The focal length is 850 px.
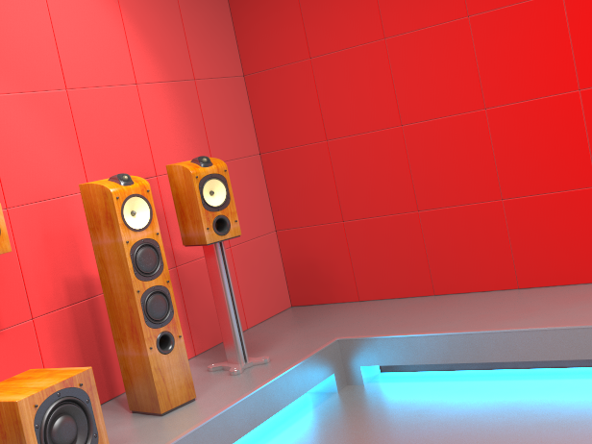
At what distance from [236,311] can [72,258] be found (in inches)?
32.4

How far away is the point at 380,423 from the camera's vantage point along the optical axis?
376 centimetres

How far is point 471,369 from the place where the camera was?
425 centimetres

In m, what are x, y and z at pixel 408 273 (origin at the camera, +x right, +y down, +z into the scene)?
(0.66, 0.30, 5.00)

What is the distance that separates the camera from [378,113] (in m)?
4.91

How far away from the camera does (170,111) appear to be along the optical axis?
15.5 ft

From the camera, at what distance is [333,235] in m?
5.22

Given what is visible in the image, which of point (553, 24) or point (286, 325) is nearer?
point (553, 24)

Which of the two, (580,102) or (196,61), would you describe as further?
(196,61)

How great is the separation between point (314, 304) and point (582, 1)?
238 centimetres

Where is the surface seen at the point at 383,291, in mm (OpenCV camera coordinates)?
(527, 417, 5112)

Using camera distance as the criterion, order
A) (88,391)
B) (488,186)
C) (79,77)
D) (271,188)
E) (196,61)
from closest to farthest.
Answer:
(88,391) → (79,77) → (488,186) → (196,61) → (271,188)

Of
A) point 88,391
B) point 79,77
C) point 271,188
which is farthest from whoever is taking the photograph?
point 271,188

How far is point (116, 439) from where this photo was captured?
3466 mm

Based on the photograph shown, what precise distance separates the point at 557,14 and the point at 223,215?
1.96 meters

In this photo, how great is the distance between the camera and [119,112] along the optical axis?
4.38 meters

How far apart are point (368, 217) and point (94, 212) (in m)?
1.91

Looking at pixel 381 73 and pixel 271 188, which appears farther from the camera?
pixel 271 188

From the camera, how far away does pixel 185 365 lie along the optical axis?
12.4ft

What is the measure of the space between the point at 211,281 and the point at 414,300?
1.33m

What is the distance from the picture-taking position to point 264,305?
5242mm

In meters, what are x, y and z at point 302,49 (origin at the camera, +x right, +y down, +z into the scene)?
(0.04, -1.03, 5.10)

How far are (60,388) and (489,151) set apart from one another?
263 centimetres
